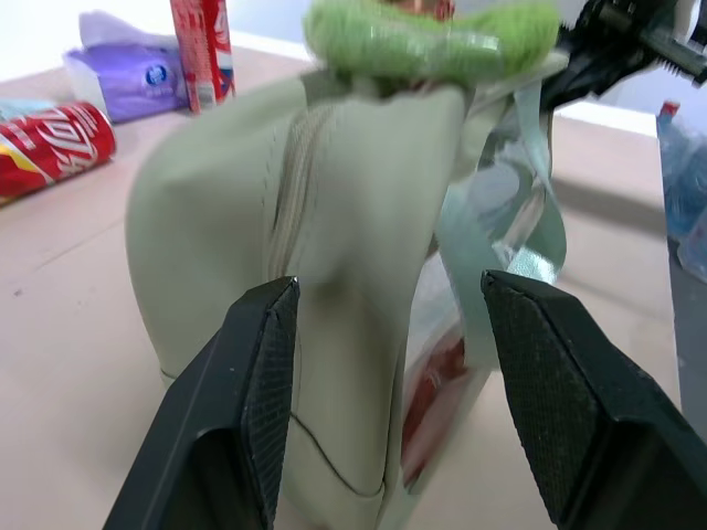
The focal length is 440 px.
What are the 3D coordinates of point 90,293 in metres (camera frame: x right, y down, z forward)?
(-0.165, 0.017, 0.267)

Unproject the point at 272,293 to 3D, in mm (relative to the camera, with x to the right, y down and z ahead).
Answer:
(-19, 6, 98)

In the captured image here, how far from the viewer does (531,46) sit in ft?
0.45

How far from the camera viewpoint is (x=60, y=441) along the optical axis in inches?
7.56

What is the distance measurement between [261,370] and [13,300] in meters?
0.27

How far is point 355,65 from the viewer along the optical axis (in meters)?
0.15

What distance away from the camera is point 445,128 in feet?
0.39

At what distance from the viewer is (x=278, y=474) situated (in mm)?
75

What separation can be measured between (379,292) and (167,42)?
487mm

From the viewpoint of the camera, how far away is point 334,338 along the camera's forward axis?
0.11 m

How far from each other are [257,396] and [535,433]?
4.9 centimetres

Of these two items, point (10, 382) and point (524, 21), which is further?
point (10, 382)

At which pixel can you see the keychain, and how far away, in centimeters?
(430, 39), 13.5 centimeters

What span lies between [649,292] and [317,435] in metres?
0.29

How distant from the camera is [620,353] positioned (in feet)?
0.21

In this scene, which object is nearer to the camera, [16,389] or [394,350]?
[394,350]

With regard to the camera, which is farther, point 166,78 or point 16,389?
point 166,78

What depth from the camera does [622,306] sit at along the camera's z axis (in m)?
0.29
